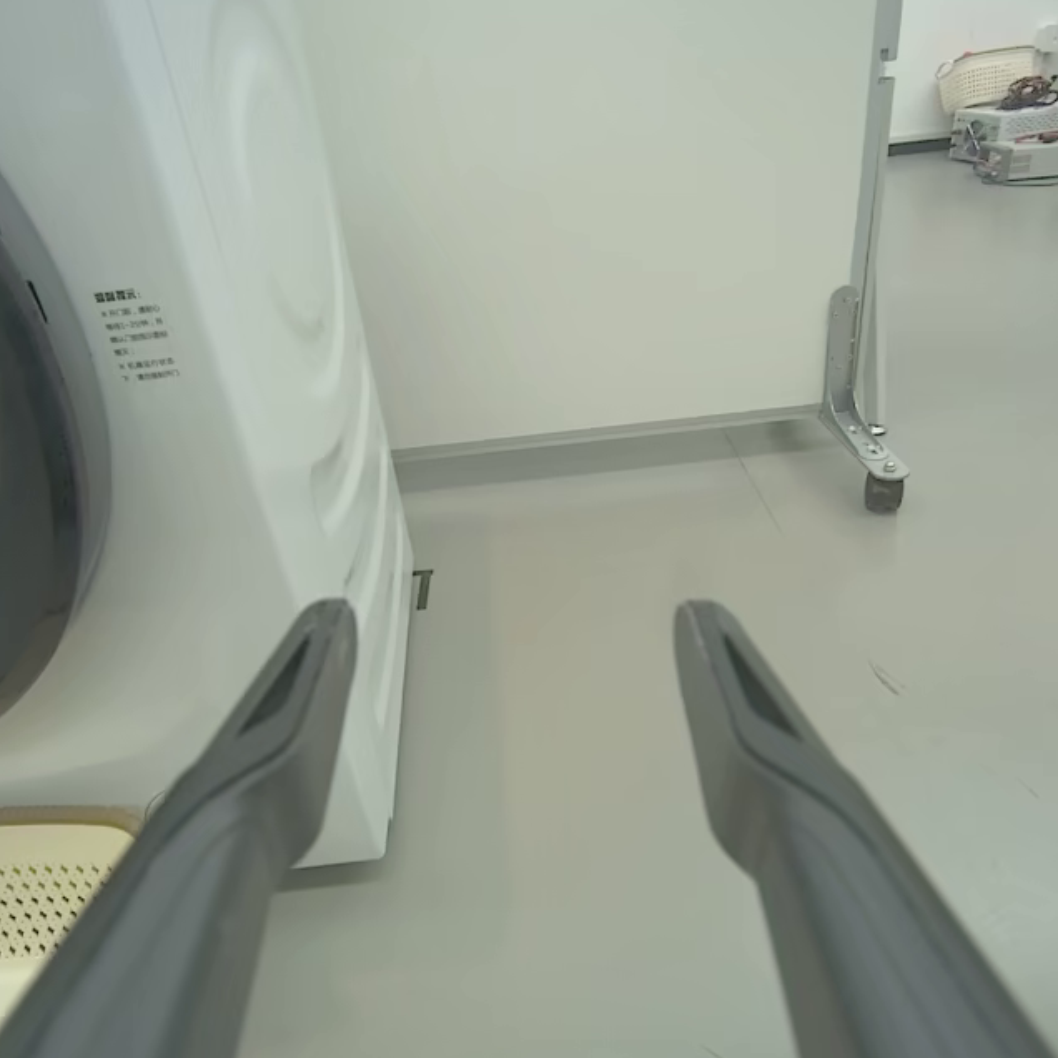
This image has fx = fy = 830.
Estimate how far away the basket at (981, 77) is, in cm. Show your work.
Physical size ≈ 27.1 cm
Edge pixels: (939, 89), (1038, 62)
Apparent size = √((1038 - 939)² + (89 - 62)²) = 103 px
Depth = focal length · physical size / apparent size = 830 · 27.1 / 103 = 218.4 cm
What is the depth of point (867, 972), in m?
0.06
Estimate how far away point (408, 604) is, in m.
0.82
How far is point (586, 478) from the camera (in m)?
1.01
